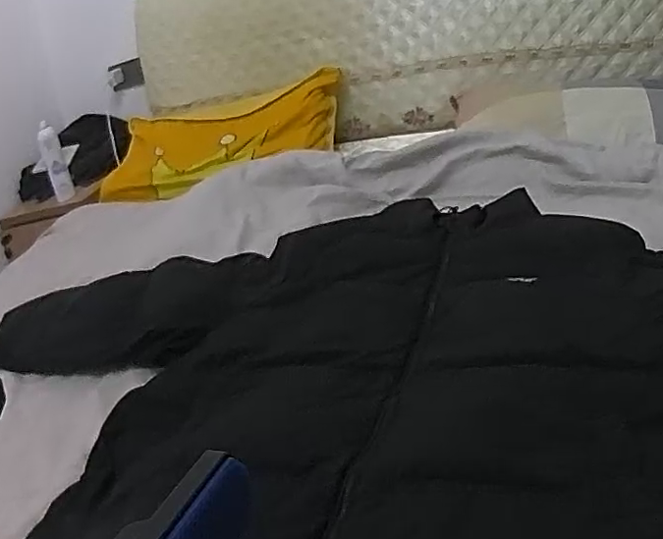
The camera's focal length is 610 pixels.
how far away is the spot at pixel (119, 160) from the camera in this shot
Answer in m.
Approximately 1.666 metres
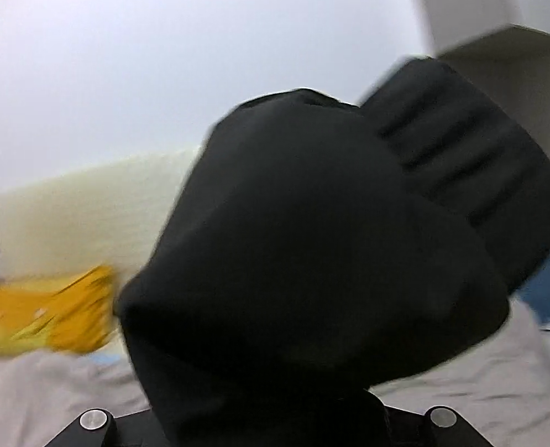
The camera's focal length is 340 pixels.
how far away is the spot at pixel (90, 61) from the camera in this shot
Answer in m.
Approximately 1.003 metres
